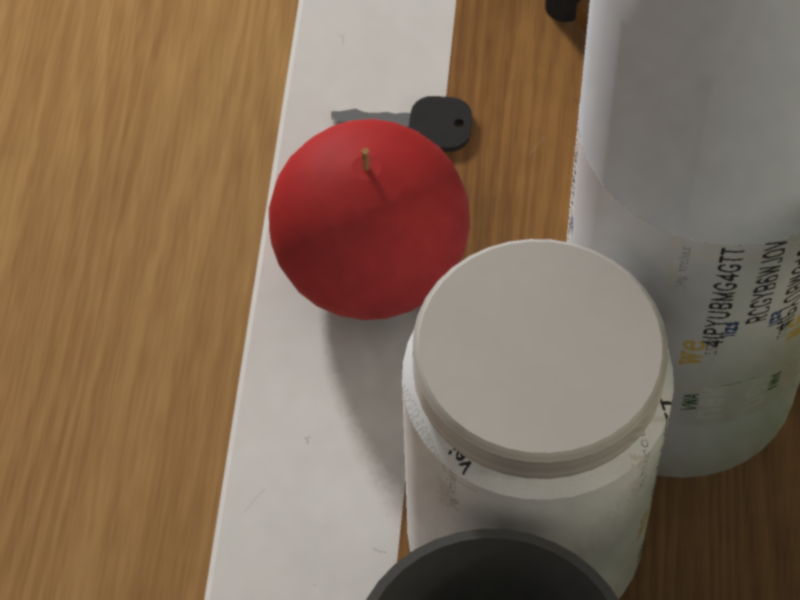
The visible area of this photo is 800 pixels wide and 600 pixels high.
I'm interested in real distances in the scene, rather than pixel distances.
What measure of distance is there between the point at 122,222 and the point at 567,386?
3.276 ft

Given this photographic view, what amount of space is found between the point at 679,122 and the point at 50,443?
3.198 ft

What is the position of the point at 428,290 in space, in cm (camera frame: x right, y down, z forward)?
(1.0, -0.3, 73.3)

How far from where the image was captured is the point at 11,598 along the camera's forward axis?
140.1cm

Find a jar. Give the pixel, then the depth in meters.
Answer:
(537, 403), 0.592 meters

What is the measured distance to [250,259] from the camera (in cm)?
153.6

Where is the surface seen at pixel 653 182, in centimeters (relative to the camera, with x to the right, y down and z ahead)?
(7.2, -3.3, 58.3)

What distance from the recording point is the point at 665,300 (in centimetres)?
63.0

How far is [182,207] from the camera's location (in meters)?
1.561

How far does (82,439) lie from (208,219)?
0.203m

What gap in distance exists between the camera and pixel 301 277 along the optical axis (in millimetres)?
730

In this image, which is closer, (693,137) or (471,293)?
(693,137)

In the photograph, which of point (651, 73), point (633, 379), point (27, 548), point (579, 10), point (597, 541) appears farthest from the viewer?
point (27, 548)

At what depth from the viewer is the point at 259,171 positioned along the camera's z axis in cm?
157.7

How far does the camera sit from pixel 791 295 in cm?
63.2

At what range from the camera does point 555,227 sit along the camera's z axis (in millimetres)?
785

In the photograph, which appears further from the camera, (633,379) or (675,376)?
(675,376)

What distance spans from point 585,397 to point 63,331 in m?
0.963
